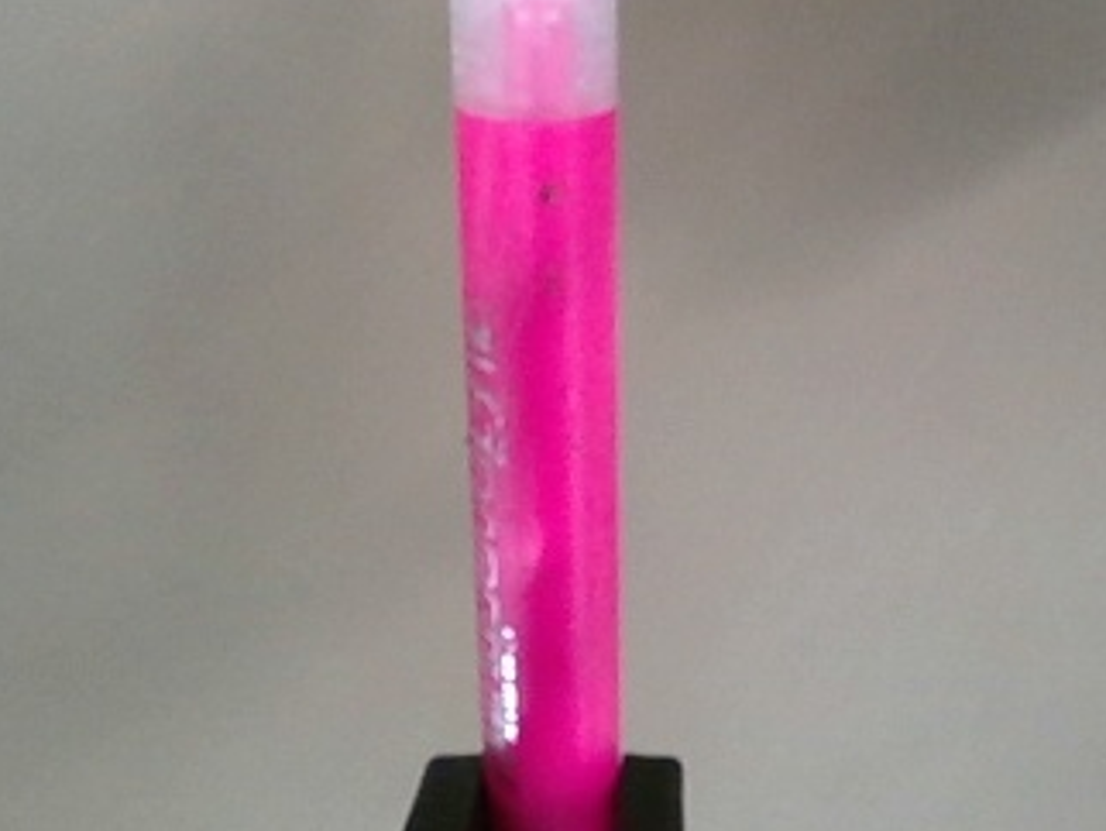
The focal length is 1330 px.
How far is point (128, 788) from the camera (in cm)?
35.5
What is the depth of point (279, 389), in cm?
27.7
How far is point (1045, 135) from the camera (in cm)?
25.6
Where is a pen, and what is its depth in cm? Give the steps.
Location: (537, 355)
Endpoints: (466, 319), (621, 318)
Size in pixels = √((621 - 466)² + (319 - 318)²) = 155 px
Actual size ≈ 1.5 cm
Distance = focal length · actual size / size in pixels = 1330 · 1.5 / 155 = 12.9 cm
